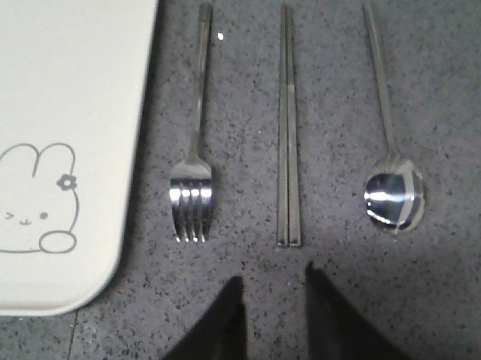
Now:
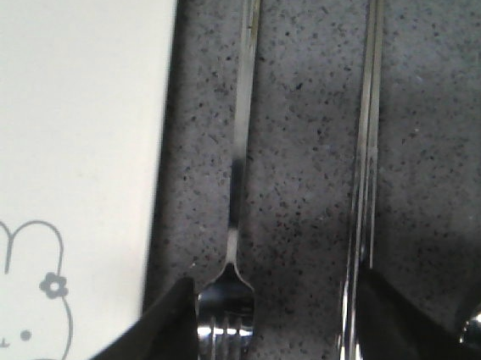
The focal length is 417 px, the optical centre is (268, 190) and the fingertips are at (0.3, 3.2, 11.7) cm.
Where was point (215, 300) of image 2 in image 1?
[182, 177]
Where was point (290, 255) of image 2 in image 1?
[239, 156]
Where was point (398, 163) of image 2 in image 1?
[310, 96]
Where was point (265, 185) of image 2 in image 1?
[218, 114]
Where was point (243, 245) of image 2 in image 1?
[204, 151]
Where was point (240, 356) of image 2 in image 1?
[202, 215]
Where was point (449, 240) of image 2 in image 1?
[352, 139]
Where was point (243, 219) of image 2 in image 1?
[204, 136]
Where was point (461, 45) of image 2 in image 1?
[344, 29]
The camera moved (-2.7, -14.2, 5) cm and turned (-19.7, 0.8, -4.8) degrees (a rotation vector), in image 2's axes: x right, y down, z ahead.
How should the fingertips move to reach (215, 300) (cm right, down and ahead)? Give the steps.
In image 1: (182, 177)
Lens distortion: small
Without the rotation = (182, 177) rotated by (19.7, -0.8, 4.8) degrees = (177, 17)
Disparity in y = 17 - 300 = -283 px
Pixels from centre = 17 - 190 = -173 px
Depth = (focal length * move down - pixels from centre * move ahead) / disparity = (417 * (-14.2) - (-173) * 5) / (-283) = (-5921.4 - (-865)) / (-283) = -5056.4 / (-283) = 17.9 cm
Right of the camera = (x - centre x) * depth / focal length = (215 - 268) * 17.9 / 417 = -2.3 cm
Down from the camera = (y - centre y) * depth / focal length = (300 - 190) * 17.9 / 417 = 4.7 cm
Offset = (right, down, depth) - fingertips = (-2.3, 4.7, 17.9) - (0.3, 3.2, 11.7) = (-2.6, 1.5, 6.2) cm
If I closed now, would that point be between the fingertips? no
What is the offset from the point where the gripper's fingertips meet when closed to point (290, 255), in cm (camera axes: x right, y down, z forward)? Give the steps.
In image 1: (239, 156)
Lens distortion: small
Without the rotation = (239, 156) rotated by (19.7, -0.8, 4.8) degrees = (240, -2)
Disparity in y = -2 - 255 = -257 px
Pixels from centre = -2 - 190 = -192 px
Depth = (focal length * move down - pixels from centre * move ahead) / disparity = (417 * (-14.2) - (-192) * 5) / (-257) = (-5921.4 - (-960)) / (-257) = -4961.4 / (-257) = 19.3 cm
Right of the camera = (x - centre x) * depth / focal length = (290 - 268) * 19.3 / 417 = 1.0 cm
Down from the camera = (y - centre y) * depth / focal length = (255 - 190) * 19.3 / 417 = 3.0 cm
Offset = (right, down, depth) - fingertips = (1.0, 3.0, 19.3) - (0.3, 3.2, 11.7) = (0.7, -0.2, 7.6) cm
If I closed now, would that point be between the fingertips? no
